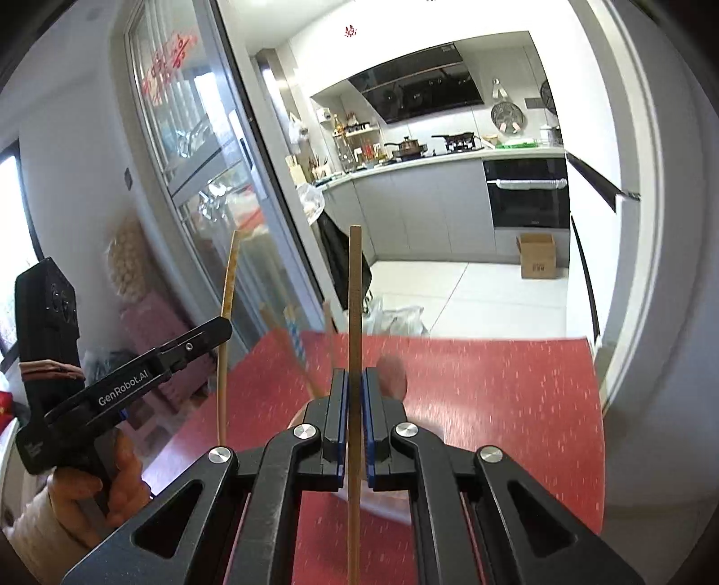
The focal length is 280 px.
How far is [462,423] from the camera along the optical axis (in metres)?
0.341

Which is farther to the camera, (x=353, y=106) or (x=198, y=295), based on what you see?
(x=353, y=106)

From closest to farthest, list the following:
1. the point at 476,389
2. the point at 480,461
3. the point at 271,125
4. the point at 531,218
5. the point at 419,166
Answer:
the point at 480,461 → the point at 476,389 → the point at 271,125 → the point at 531,218 → the point at 419,166

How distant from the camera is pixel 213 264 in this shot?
1046 millimetres

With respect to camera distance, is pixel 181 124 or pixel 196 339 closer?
pixel 196 339

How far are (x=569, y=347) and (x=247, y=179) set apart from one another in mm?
734

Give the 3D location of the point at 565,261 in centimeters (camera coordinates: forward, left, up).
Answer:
(138.3, -137.7, 29.8)

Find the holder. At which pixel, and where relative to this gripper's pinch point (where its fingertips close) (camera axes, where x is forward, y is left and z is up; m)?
[391, 500], offset (0.091, -0.037, -0.151)

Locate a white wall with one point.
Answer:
[685, 300]

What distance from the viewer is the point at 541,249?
4.328 ft

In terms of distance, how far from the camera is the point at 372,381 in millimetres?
107

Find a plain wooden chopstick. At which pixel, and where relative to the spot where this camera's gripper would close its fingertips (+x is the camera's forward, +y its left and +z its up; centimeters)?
(355, 288), offset (0.5, -0.1, 4.6)

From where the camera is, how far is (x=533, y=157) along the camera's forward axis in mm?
1181

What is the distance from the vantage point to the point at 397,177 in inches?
71.55

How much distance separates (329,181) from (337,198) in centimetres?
15.1

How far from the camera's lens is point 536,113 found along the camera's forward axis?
1.280 m

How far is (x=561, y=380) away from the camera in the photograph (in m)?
0.322

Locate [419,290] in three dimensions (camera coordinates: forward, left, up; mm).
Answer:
(1787, -440, 108)

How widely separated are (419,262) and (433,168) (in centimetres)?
75.7

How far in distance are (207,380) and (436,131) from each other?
7.995 ft
